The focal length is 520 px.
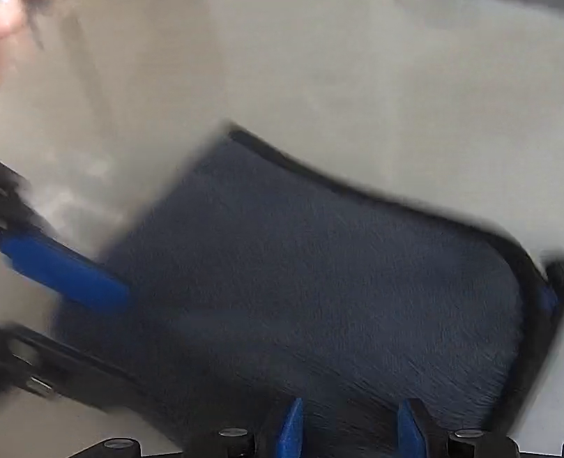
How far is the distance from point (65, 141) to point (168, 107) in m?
0.083

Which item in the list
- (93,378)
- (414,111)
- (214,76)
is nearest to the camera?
(93,378)

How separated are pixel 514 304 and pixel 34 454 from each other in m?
0.202

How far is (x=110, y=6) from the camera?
0.648 meters

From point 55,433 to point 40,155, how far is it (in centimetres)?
24.1

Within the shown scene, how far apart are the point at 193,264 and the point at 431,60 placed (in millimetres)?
256

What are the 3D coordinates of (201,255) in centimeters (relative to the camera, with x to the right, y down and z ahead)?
(-3.4, 1.1, 22.3)

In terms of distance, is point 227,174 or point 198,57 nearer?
point 227,174

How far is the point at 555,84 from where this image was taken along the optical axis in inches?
13.04

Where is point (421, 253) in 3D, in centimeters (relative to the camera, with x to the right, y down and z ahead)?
(5.6, 0.9, 20.6)

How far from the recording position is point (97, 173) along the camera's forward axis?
32.8 centimetres

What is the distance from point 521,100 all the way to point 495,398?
0.771 ft

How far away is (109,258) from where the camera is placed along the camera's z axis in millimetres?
231

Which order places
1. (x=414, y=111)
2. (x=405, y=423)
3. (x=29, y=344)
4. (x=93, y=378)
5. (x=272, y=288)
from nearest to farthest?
1. (x=405, y=423)
2. (x=29, y=344)
3. (x=93, y=378)
4. (x=272, y=288)
5. (x=414, y=111)

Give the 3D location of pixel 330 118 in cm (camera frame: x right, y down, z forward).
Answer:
(2.9, -7.1, 32.8)

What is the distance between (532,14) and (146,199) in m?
0.391

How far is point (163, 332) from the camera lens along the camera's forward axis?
18.9 centimetres

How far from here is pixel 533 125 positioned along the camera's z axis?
295 millimetres

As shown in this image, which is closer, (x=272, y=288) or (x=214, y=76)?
(x=272, y=288)

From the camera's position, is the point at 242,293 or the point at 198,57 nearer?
the point at 242,293

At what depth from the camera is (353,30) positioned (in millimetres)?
433

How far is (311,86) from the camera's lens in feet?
1.192

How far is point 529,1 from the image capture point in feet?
2.885
